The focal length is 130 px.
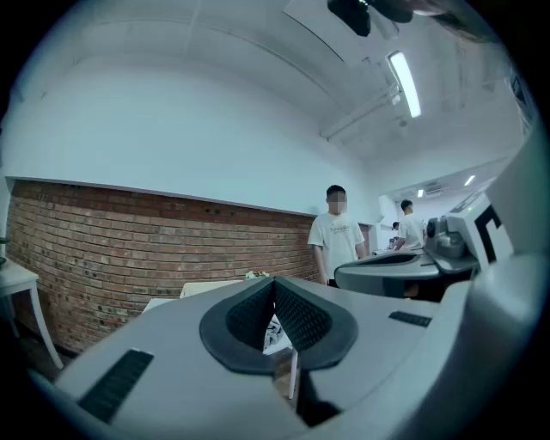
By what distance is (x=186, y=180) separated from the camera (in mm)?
705

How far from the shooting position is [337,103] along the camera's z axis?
58.49 inches

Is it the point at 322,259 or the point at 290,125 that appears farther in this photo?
the point at 290,125

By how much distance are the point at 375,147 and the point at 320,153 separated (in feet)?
6.19

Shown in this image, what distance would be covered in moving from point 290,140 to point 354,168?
177.4 centimetres

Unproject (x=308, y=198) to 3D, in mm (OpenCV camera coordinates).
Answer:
(367, -186, 1290)

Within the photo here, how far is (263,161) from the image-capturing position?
1054 millimetres

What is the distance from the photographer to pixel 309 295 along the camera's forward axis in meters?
0.07

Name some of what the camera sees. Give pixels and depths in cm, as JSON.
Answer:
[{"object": "clothes", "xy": [276, 334], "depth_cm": 37.9}]

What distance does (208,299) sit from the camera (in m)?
0.07

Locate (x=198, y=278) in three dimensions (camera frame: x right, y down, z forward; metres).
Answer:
(-0.503, 0.420, 0.761)

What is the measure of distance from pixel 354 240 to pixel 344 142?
212.7 cm

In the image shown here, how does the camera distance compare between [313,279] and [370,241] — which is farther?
[370,241]

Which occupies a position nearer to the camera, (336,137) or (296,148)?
(296,148)

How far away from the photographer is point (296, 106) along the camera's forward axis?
1568 millimetres

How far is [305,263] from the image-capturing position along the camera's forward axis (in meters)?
1.31

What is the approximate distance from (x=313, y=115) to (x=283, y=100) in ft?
2.00

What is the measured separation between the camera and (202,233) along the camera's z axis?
835mm
